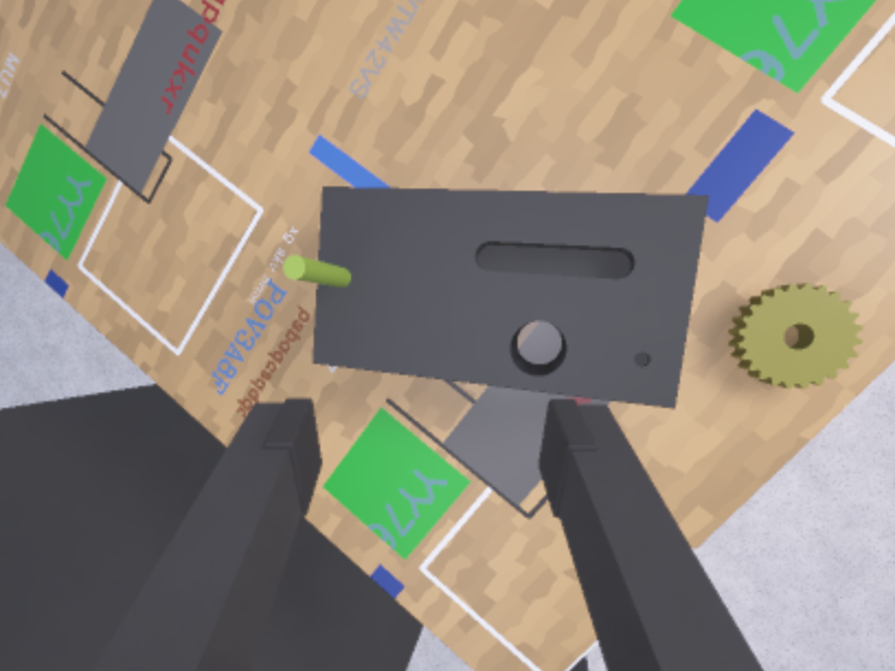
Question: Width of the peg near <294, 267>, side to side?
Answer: 1.0 centimeters

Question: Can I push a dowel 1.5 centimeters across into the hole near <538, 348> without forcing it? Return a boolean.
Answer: True

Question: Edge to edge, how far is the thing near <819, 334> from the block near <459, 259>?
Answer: 3.7 centimeters

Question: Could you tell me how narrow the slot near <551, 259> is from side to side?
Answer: 1.4 centimeters

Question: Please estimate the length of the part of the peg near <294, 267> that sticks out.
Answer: 4.6 centimeters

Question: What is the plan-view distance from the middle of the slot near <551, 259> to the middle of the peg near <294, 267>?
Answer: 10.4 centimeters

